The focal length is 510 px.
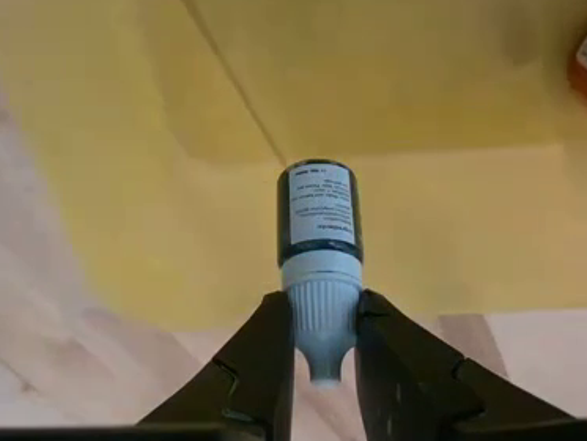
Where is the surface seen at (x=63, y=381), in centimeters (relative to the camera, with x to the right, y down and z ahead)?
(-11.7, 8.2, 25.5)

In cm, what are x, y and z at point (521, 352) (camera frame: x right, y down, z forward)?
(10.6, 6.1, 23.9)

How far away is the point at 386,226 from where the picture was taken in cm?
19.5

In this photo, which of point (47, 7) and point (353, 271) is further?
point (47, 7)

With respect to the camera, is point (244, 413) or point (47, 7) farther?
point (47, 7)

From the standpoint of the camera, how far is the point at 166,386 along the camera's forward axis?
25.6 centimetres

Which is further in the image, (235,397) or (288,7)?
(288,7)

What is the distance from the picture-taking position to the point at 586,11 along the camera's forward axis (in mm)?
150

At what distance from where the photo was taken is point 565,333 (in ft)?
0.756

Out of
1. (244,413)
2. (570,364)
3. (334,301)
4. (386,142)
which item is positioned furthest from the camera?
(570,364)

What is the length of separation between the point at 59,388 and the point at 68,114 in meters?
0.158

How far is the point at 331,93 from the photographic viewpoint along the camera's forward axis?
0.165 metres

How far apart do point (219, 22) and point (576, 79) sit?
0.352ft

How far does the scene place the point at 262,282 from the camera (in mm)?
214

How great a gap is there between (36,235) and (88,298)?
3.7 centimetres

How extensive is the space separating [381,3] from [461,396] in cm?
11.9

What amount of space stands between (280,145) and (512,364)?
0.159 metres

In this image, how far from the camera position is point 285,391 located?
66mm

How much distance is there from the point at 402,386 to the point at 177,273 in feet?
0.489

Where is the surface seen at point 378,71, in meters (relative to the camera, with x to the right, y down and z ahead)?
(0.026, -0.046, 0.161)

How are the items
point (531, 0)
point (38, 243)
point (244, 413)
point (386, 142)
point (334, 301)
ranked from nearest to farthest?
point (244, 413) < point (334, 301) < point (531, 0) < point (386, 142) < point (38, 243)

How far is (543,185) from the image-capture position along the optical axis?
0.605ft

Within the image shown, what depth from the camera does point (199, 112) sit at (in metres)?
0.169
